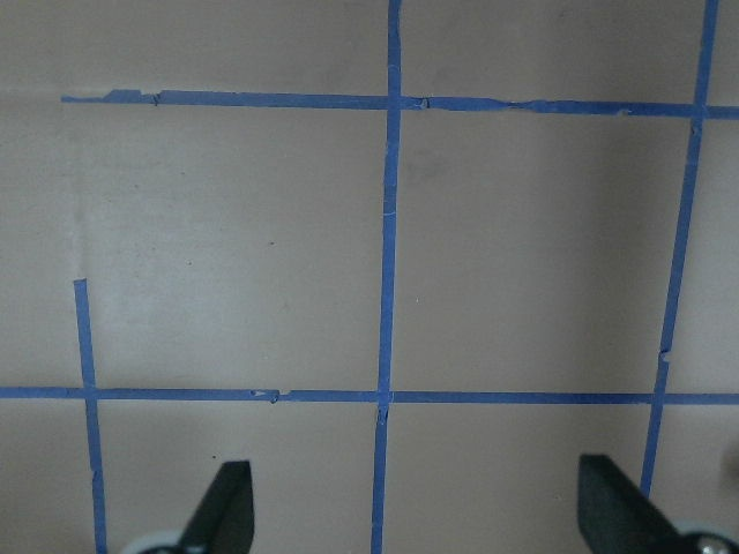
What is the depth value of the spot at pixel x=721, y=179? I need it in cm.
42.8 centimetres
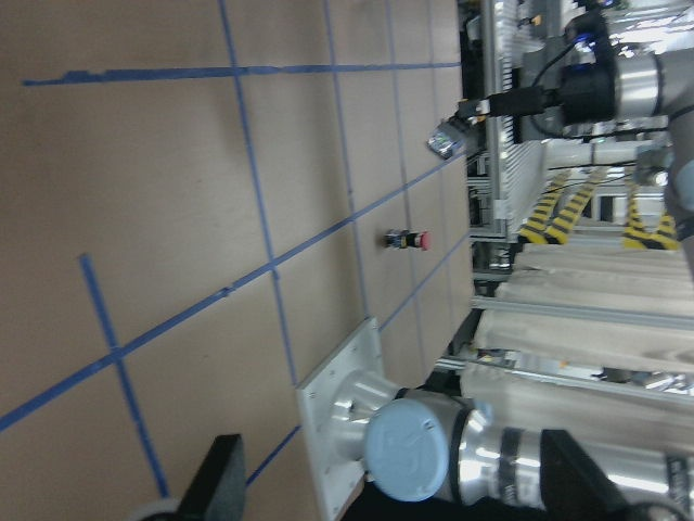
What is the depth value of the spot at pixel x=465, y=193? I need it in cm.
147.7 centimetres
